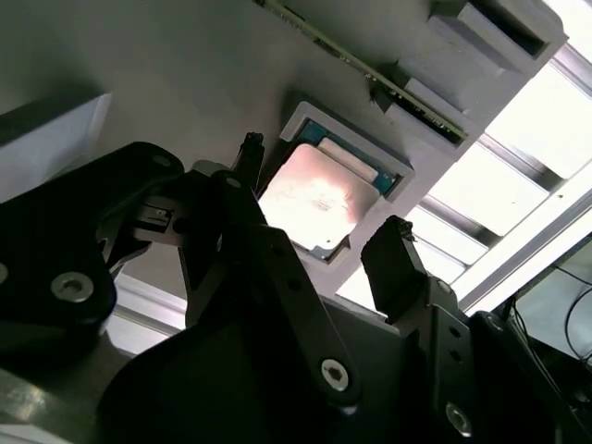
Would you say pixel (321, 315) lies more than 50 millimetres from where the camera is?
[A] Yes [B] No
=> A
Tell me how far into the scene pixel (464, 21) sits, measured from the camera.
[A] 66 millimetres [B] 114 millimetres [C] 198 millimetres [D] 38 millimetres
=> B
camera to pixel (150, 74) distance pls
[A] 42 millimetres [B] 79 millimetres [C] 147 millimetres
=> C
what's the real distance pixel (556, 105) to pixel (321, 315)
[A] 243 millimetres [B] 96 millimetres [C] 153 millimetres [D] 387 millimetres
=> C
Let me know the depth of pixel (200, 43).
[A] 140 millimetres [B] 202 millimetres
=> A
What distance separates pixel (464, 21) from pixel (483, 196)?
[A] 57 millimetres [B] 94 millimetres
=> B
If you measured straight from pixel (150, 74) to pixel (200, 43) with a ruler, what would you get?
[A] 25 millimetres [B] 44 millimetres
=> A
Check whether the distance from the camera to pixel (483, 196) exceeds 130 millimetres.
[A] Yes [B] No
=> A
